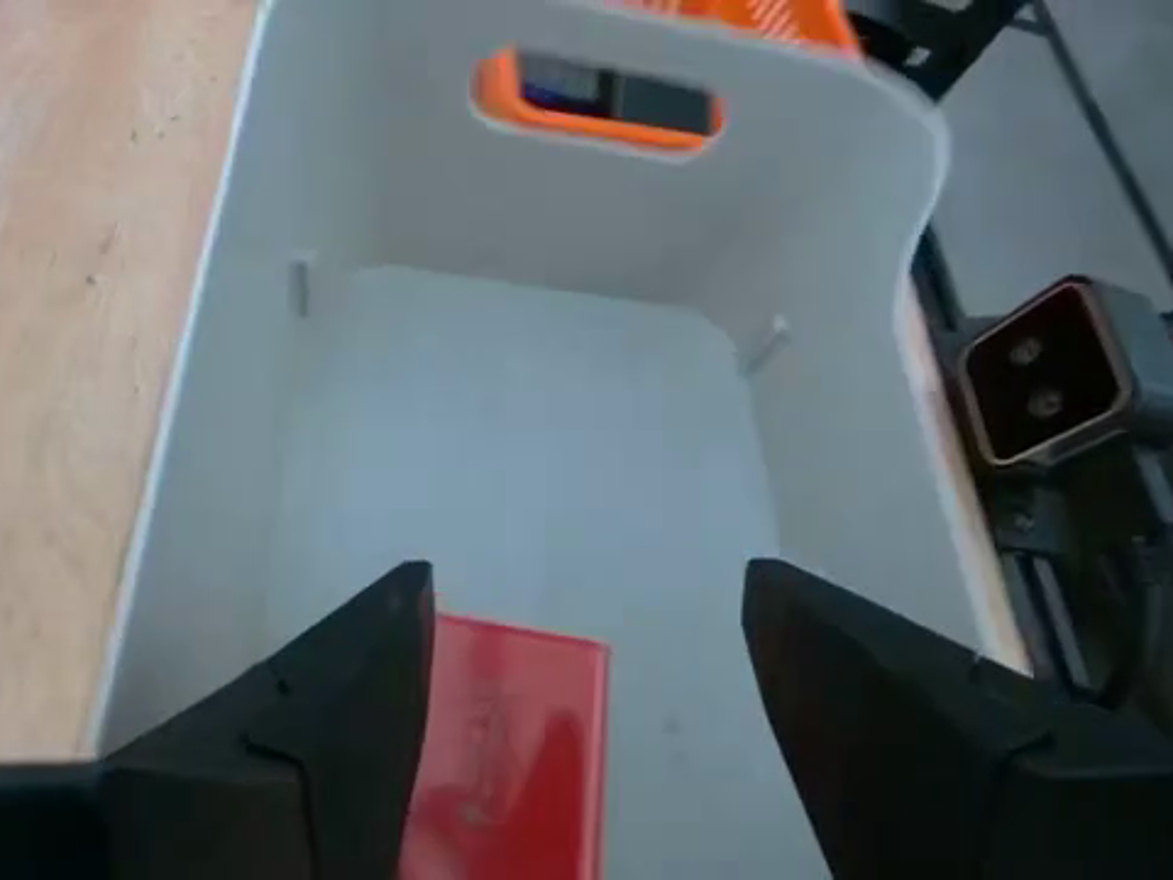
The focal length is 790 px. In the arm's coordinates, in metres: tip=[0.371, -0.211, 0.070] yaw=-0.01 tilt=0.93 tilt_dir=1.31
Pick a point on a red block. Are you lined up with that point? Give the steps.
Red block: pixel (504, 732)
Going straight down, the gripper lands at: (489, 674)
Gap right in the image ~ 0.003 m
Gap up in the image ~ -0.010 m
Image right, in the arm's axes = (cos(yaw), sin(yaw)) = (cos(-0.01), sin(-0.01)) = (1.000, -0.010)
Image up, in the arm's axes = (-sin(yaw), cos(yaw)) = (0.010, 1.000)
Move = gap right * image right + gap up * image up = 0.003 * (1.000, -0.010) + (-0.010) * (0.010, 1.000) = (0.003, -0.010) m
New position = tip + move = (0.371, -0.211) + (0.003, -0.010) = (0.374, -0.221) m
Length of the move = sqrt(0.003**2 + (-0.010)**2) = 0.010 m
Lined up (within 0.02 m)? 0.010 < 0.02, so yes
